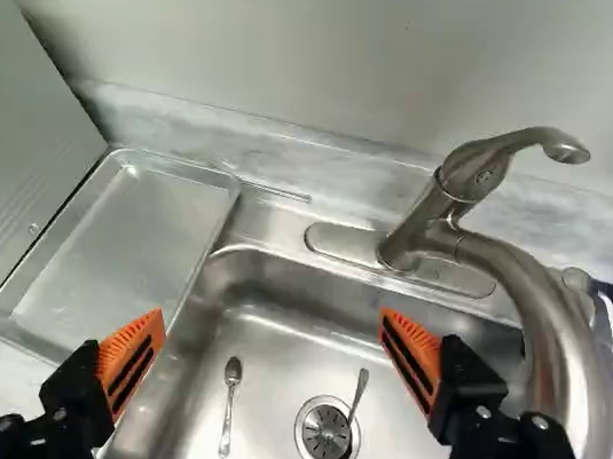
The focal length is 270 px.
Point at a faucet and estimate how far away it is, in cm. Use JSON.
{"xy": [565, 386], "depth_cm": 13.6}
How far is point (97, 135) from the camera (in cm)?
41.1
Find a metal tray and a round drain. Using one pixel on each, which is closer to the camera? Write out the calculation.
Metal tray: at (123, 252), depth ≈ 38.5 cm
Round drain: at (323, 437), depth ≈ 46.4 cm
Depths: 38.5 < 46.4
Closer to the camera: metal tray
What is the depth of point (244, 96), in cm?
35.7
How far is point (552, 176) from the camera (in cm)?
31.8
